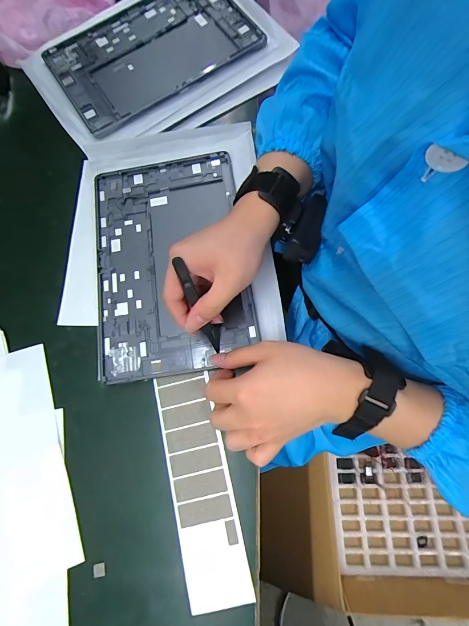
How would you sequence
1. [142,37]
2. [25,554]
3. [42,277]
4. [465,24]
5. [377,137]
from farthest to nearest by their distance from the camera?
[142,37] > [42,277] > [25,554] > [377,137] > [465,24]

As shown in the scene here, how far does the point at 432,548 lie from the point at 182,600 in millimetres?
757

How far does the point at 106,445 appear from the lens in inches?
12.77

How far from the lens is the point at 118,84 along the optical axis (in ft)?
1.39

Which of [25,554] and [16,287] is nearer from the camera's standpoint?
[25,554]

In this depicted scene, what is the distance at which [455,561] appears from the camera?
2.456ft

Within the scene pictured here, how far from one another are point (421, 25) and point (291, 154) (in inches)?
5.69

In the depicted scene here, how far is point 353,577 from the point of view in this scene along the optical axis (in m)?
0.74

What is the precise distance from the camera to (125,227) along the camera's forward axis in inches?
15.22

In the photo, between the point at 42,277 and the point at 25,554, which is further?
the point at 42,277

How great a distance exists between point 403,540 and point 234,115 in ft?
3.13

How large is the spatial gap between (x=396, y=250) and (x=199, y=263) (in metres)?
0.15

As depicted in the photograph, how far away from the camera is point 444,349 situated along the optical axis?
214 mm

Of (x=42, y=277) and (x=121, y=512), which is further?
(x=42, y=277)

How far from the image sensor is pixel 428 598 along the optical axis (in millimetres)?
665

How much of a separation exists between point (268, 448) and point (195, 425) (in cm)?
7.8

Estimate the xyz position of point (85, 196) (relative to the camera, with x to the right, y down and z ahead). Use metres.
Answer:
(-0.180, -0.141, 0.392)

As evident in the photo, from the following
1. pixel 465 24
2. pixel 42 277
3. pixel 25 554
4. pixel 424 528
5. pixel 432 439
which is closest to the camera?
pixel 465 24

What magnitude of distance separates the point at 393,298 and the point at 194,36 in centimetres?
45.2

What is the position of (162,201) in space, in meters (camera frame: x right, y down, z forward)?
(-0.086, -0.134, 0.391)

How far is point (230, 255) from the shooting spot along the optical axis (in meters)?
0.28

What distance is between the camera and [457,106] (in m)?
0.16

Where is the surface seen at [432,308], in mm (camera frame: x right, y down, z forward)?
(125, -3, 205)
